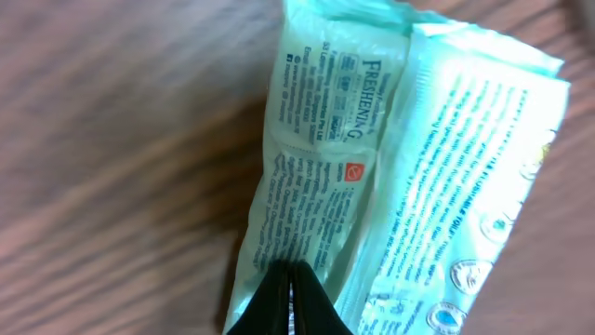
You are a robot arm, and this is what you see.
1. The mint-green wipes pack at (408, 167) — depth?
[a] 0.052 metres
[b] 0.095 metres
b
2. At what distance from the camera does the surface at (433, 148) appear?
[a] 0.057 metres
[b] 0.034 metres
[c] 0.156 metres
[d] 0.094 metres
d
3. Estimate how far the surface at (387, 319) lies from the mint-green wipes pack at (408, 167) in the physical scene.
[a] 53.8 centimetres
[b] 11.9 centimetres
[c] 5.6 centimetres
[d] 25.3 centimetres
c
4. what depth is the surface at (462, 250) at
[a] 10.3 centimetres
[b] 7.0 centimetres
a
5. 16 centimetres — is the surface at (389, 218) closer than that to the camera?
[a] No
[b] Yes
b
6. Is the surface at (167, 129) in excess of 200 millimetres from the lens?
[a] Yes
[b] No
b
